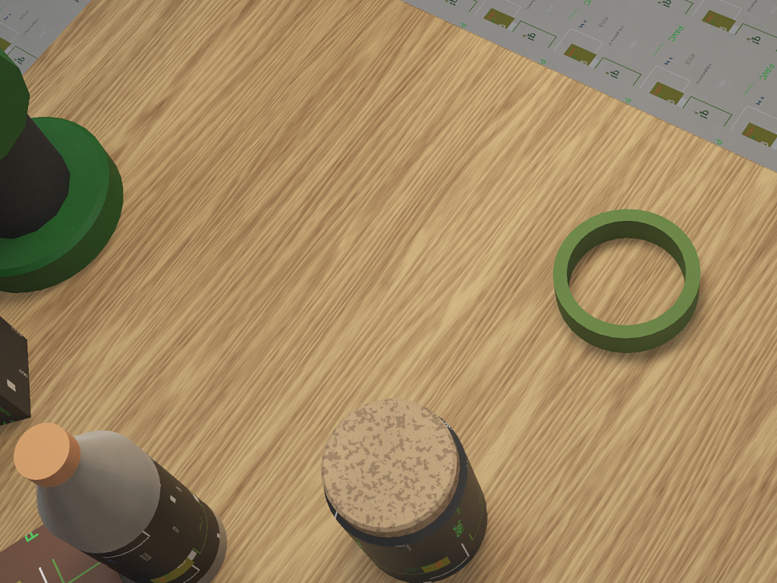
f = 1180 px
Q: What's the spatial distance between the jar at pixel (404,490) and the bottle at pixel (121,505)?
A: Approximately 15.1 centimeters.
Q: Depth to the spot at (512,335), please.
A: Its depth is about 78.9 centimeters.
Q: What distance separates the jar at pixel (404,490) from the camera?
A: Maybe 63.4 centimeters.
Q: I'd like the distance from the camera to the spot at (159,273).
A: Approximately 86.6 centimeters.
